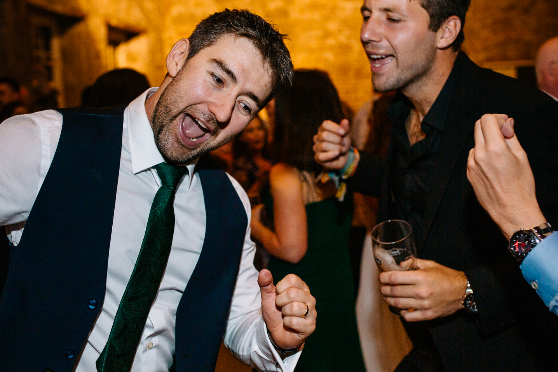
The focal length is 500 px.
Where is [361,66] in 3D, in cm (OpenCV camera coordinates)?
(147, -213, 898)

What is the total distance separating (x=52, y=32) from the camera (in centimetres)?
746

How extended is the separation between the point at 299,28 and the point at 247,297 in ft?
27.3

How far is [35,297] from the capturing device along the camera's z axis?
116 cm

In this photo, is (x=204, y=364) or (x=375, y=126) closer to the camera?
(x=204, y=364)

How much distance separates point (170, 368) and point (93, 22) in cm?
763

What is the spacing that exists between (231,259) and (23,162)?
0.61m

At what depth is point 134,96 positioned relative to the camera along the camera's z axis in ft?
7.47

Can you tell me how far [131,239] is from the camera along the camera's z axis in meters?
1.30

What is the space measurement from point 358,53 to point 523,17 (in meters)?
2.82

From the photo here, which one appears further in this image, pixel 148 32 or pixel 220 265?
pixel 148 32

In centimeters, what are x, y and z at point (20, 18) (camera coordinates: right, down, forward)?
(-333, -215, 639)

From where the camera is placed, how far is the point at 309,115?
232 centimetres

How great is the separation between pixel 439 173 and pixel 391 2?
62 centimetres

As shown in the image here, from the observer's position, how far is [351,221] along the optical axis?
2523 millimetres

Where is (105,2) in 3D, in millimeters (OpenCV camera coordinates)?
(-2856, -3019, 8214)

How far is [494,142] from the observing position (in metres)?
1.04

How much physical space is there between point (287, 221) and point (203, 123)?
970 mm

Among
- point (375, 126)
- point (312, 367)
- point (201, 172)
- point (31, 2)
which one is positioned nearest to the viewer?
point (201, 172)

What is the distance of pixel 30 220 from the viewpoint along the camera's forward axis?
1.17 m

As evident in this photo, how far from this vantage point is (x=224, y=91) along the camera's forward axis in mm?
1363

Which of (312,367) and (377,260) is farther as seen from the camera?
(312,367)

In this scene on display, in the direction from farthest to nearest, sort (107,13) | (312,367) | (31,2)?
1. (107,13)
2. (31,2)
3. (312,367)
